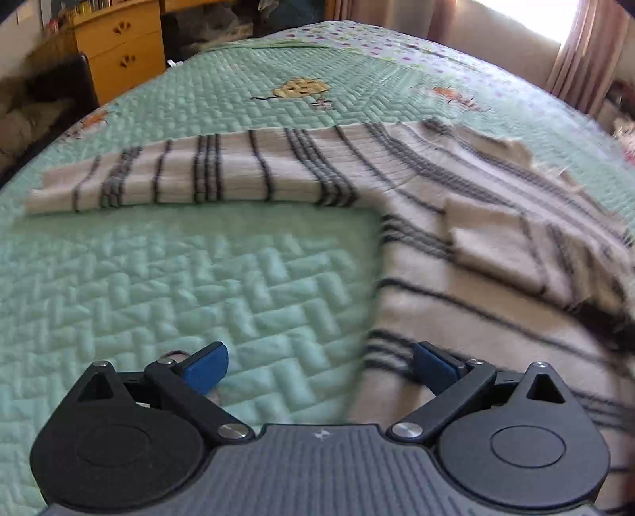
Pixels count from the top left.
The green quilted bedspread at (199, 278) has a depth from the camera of eighteen centimetres.
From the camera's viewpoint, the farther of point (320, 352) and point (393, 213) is point (393, 213).
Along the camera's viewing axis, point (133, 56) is seventy-three centimetres out.
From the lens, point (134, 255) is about eighteen centimetres away.
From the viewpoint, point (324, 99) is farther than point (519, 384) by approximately twenty-seven centimetres.
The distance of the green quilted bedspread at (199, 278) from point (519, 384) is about eighteen centimetres.
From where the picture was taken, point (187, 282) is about eighteen centimetres away.
